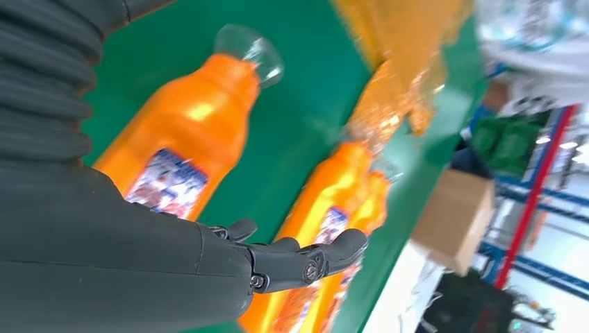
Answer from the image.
### What distance separates the spot at pixel (410,98) from the camera?
A) 17.6 centimeters
B) 51.8 centimeters
C) 36.1 centimeters
D) 25.2 centimeters
B

### What distance separates the spot at pixel (410,98) from the spot at pixel (304,131)?
A) 35.7 centimeters
B) 24.6 centimeters
B

### how far away is the spot at pixel (452,95) from the spot at pixel (367,286)
A) 94.5 centimeters
B) 46.2 centimeters
B

### What distance is the spot at pixel (304,131) from the camera at?
A) 37.9 centimeters
B) 22.9 centimeters
A

### Given the spot at pixel (452,95) and the spot at pixel (373,127), return the one farther from the camera.
A) the spot at pixel (452,95)
B) the spot at pixel (373,127)
A

